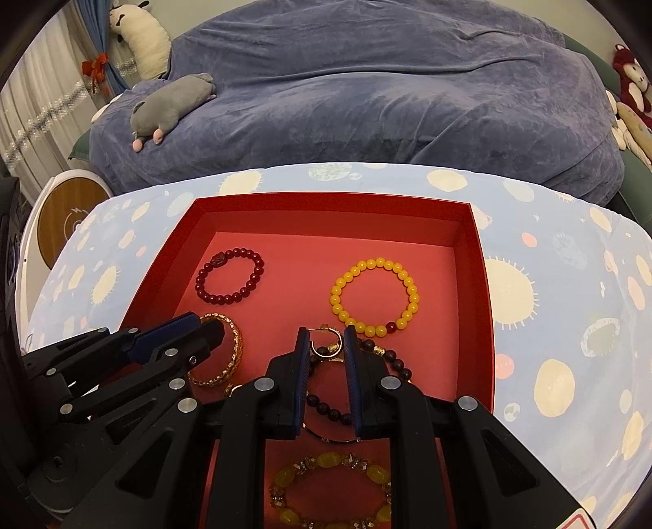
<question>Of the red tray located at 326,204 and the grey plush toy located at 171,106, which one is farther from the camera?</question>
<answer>The grey plush toy.</answer>
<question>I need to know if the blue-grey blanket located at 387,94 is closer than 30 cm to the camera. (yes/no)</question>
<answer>No.</answer>
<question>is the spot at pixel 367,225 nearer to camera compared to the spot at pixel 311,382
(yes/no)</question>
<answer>No.</answer>
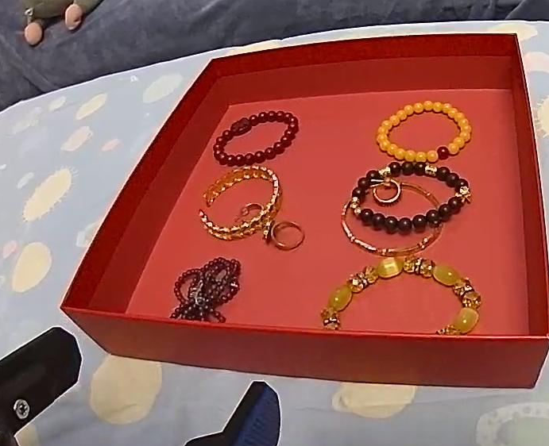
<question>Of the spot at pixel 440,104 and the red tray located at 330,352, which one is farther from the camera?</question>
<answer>The spot at pixel 440,104.</answer>
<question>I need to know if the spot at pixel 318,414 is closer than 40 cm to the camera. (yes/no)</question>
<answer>Yes.</answer>
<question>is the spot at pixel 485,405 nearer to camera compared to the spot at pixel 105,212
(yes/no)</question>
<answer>Yes.</answer>
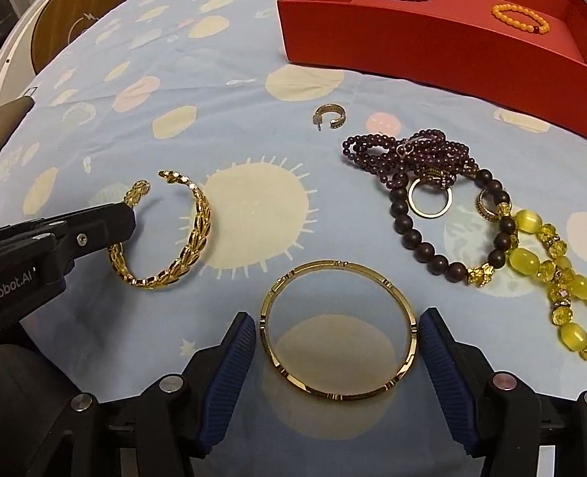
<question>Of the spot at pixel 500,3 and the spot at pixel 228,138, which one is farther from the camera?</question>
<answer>The spot at pixel 500,3.</answer>
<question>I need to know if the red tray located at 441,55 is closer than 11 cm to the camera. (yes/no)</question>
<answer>No.</answer>
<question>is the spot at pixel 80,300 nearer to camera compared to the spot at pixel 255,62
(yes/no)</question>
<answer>Yes.</answer>
